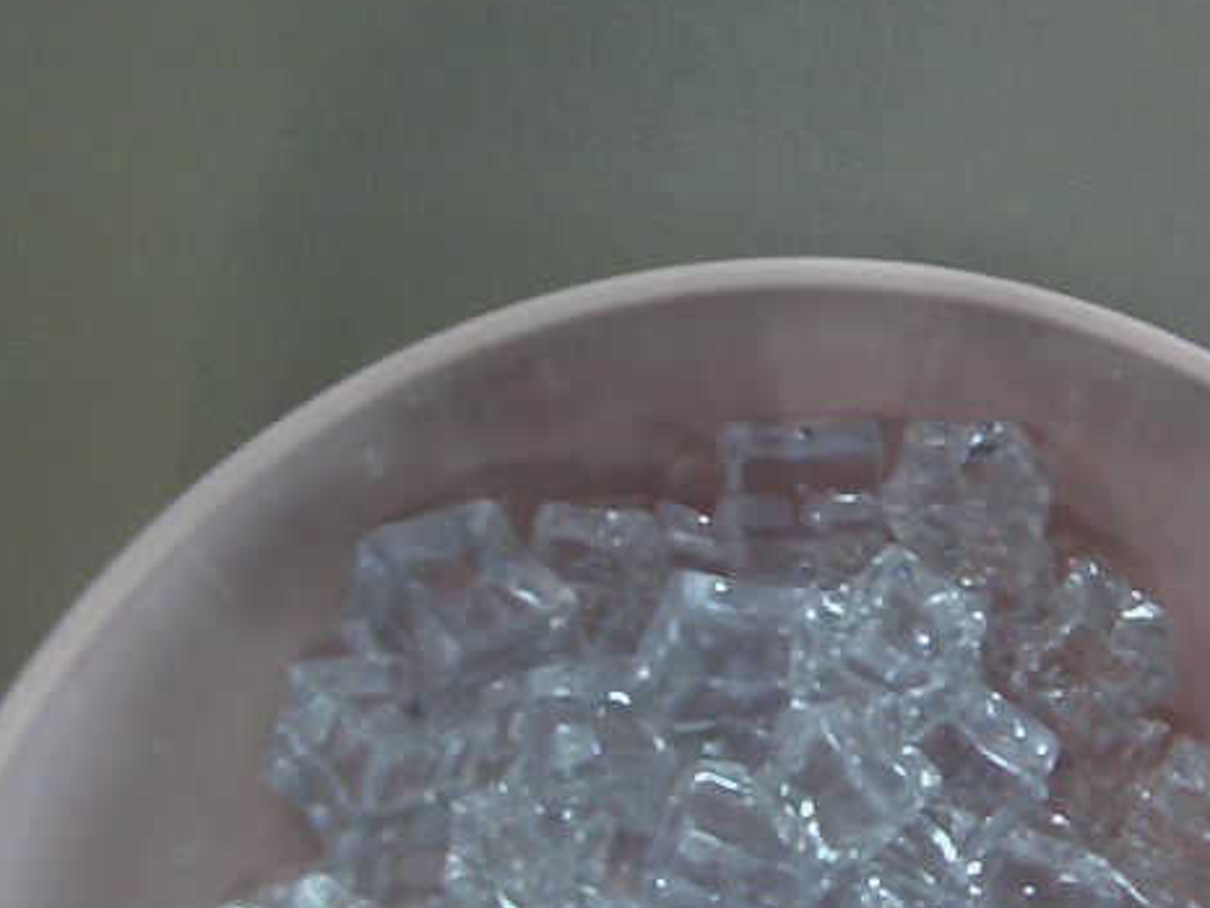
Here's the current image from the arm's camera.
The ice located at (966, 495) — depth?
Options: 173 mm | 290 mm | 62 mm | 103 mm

173 mm

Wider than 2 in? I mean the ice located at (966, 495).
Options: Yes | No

No

